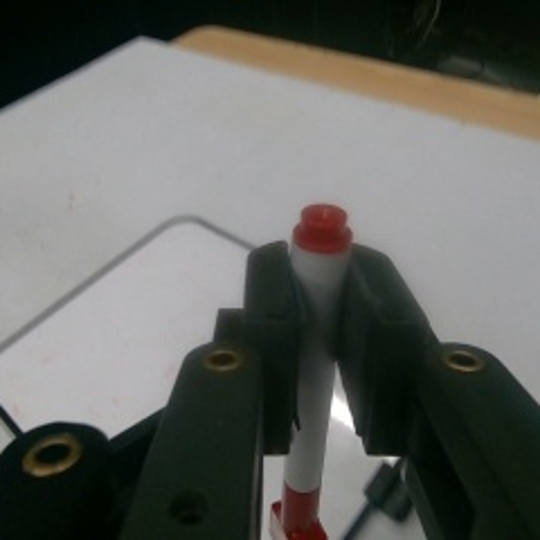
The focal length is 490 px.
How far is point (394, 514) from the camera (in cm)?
18.9
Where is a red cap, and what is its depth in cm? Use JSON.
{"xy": [322, 232], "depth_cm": 9.0}
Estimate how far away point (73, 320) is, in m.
0.28
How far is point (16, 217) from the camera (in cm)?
35.8
